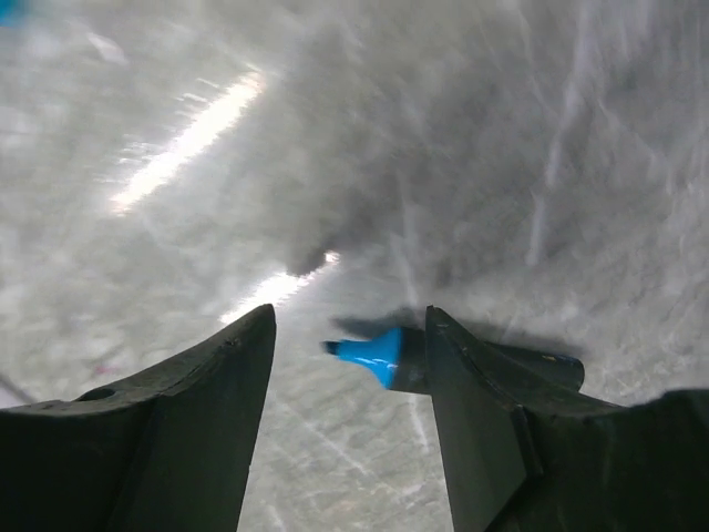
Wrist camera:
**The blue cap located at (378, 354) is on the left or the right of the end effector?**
right

